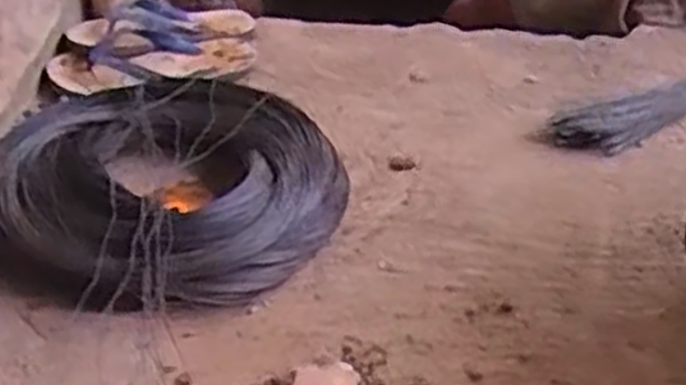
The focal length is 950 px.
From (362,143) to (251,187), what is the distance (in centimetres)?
19.0

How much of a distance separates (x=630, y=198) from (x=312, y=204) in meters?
0.37

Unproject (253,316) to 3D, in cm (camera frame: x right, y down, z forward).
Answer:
(-8.4, 11.6, 90.8)

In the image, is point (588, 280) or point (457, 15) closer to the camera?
point (588, 280)

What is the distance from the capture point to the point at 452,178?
1.08m

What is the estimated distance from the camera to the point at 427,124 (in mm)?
1152

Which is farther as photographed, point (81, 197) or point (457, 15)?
point (457, 15)

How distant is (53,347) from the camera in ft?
2.84

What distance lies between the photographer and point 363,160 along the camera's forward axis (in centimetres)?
108.3

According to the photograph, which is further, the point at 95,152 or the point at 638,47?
the point at 638,47

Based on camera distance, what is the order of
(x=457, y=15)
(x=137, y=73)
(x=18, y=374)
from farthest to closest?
(x=457, y=15) → (x=137, y=73) → (x=18, y=374)

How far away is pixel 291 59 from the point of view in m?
1.25

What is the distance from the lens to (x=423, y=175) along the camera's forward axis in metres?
1.08

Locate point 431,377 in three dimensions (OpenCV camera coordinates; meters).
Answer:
(0.080, 0.167, 0.869)

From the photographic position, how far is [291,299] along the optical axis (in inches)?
36.33

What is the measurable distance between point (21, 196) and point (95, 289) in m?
0.12

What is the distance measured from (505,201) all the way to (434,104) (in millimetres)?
181

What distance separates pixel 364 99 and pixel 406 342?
0.37 metres

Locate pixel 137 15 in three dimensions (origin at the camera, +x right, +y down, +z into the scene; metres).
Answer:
(-0.251, -0.216, 1.163)

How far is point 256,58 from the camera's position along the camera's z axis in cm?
118.0

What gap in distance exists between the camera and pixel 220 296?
2.972 ft

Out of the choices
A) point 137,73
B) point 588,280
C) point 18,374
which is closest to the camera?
point 18,374

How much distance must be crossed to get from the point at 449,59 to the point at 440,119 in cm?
13.0
